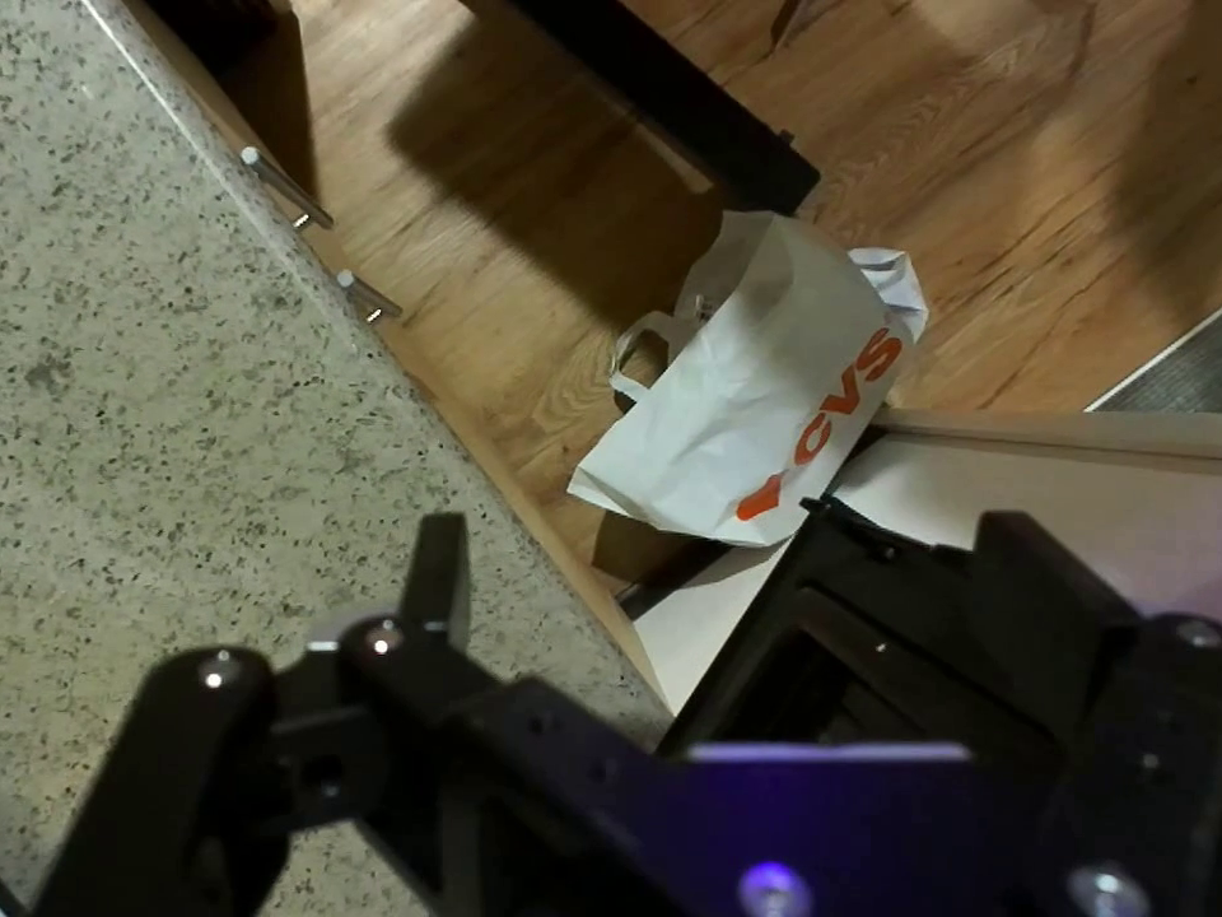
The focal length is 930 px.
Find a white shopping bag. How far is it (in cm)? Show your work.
Pixel: (791, 333)
Opposite edges: (661, 529), (824, 241)
Size in pixels = √((824 − 661)² + (529 − 241)²) = 331 px
Physical size ≈ 33.5 cm
Depth = focal length × physical size ÷ size in pixels = 930 × 33.5 ÷ 331 = 94.1 cm
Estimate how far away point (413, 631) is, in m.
0.12
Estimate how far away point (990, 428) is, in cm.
89.0
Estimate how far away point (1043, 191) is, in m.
1.18
